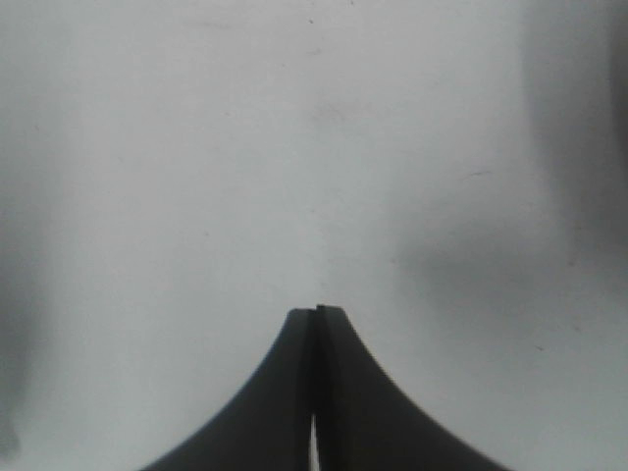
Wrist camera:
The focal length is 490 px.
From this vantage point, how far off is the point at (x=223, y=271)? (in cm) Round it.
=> From the lens, the point at (x=223, y=271) is about 20 centimetres away.
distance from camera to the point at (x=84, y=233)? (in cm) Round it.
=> The estimated depth of the point at (x=84, y=233) from the camera is 21 centimetres.
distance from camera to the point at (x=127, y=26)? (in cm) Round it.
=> Relative to the camera, the point at (x=127, y=26) sits at a depth of 21 centimetres.
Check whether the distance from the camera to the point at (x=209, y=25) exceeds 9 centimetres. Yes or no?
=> yes
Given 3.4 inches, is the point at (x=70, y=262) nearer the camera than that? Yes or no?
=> no
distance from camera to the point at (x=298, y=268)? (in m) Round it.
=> From where the picture was taken, the point at (x=298, y=268) is about 0.19 metres away.
